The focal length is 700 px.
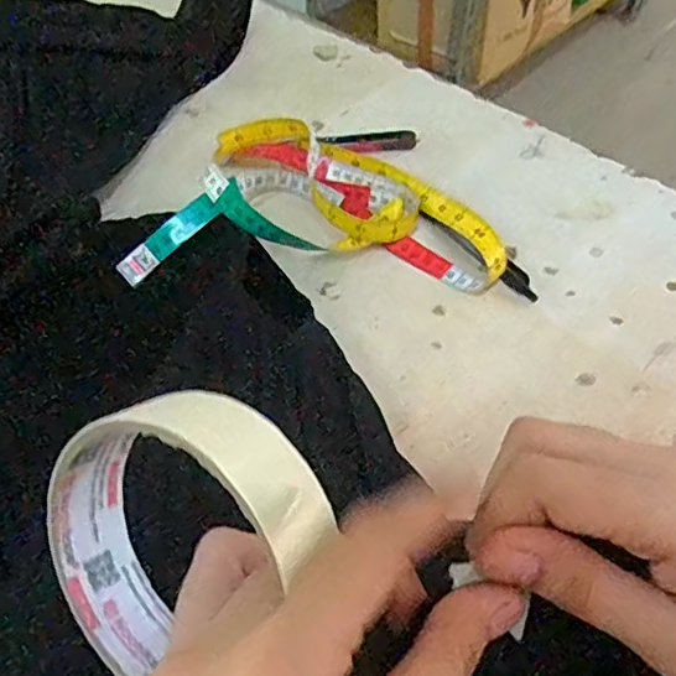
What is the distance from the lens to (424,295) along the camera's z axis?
49.0 centimetres

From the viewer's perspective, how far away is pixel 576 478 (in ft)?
0.610

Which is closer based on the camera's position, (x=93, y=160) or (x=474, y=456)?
(x=474, y=456)

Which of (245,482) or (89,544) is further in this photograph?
(89,544)

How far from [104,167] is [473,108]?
12.67 inches

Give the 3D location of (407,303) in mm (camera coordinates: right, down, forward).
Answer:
(48, -23, 485)

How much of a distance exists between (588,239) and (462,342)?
14.1 cm

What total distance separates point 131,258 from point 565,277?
303 millimetres

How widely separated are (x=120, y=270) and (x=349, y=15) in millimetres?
1528

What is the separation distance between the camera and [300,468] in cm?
17.6

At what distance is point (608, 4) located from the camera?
2119mm

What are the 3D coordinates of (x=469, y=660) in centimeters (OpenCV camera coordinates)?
(3.3, 8.1, 17.6)

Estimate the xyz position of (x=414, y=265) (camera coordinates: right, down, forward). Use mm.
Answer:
(55, -52, 508)

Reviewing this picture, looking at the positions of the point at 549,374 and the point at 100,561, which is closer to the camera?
the point at 100,561

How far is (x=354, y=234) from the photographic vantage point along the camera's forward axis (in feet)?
1.655

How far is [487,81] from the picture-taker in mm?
1622

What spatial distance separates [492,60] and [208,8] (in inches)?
42.38

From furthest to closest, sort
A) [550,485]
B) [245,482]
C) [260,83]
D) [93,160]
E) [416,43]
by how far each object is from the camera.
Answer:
[416,43] > [260,83] > [93,160] > [550,485] > [245,482]

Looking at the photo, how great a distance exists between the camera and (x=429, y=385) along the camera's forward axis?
44.1 cm

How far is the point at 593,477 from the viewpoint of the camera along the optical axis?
7.34 inches

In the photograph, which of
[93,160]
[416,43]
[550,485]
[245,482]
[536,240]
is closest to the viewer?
[245,482]

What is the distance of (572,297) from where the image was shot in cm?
48.3

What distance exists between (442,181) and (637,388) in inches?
9.07
